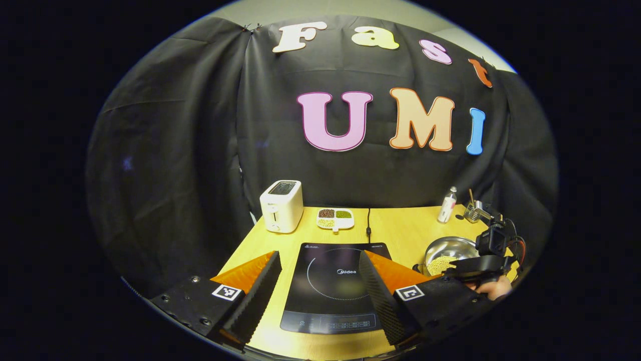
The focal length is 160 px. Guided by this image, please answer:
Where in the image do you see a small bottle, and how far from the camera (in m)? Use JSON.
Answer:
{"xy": [447, 204], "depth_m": 0.516}

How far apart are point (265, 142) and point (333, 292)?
2.259ft

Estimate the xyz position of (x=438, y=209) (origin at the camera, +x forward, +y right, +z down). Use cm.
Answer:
(65.8, 60.9, 14.9)

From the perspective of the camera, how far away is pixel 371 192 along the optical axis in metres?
0.707

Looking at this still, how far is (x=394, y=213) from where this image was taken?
68.0 centimetres

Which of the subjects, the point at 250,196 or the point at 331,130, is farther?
the point at 250,196

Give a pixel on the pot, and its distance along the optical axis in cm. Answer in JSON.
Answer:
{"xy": [447, 245], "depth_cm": 34.7}

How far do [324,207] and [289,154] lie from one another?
326 mm

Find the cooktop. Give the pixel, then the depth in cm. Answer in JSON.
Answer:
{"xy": [335, 281], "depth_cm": 32.1}

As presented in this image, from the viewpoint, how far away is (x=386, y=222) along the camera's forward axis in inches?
24.40

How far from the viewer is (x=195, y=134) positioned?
1.516 feet

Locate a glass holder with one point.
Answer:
(473, 210)

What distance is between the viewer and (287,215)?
1.834 ft

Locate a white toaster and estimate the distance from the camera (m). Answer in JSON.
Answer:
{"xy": [281, 205], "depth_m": 0.538}

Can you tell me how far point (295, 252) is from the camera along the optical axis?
0.479 meters

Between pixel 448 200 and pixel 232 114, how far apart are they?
1062mm

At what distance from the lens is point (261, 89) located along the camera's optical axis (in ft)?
1.889

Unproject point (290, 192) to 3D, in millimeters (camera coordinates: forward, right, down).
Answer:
(596, -117, 36)

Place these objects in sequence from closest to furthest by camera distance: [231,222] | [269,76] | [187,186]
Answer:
[187,186] < [269,76] < [231,222]

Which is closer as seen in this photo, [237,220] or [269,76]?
[269,76]

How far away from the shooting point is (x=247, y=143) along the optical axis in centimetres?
68.3

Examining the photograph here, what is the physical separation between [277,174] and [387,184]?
0.512 m
